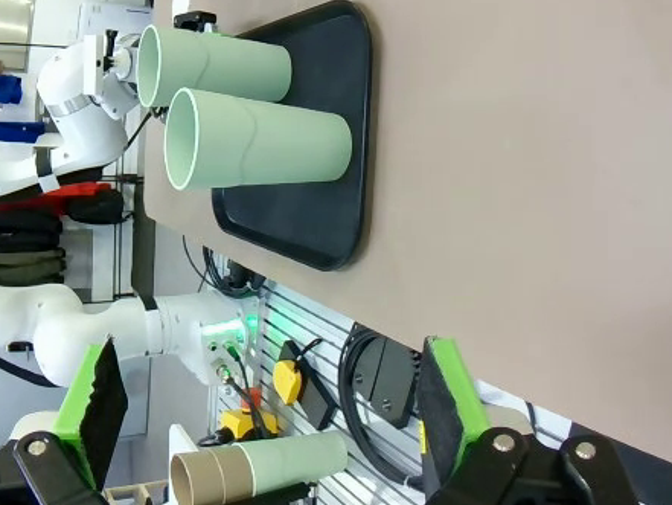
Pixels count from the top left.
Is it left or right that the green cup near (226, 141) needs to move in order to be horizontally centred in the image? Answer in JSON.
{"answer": "right"}
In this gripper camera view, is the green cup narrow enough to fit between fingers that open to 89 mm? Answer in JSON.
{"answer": true}
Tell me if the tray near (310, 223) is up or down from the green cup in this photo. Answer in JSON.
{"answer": "down"}
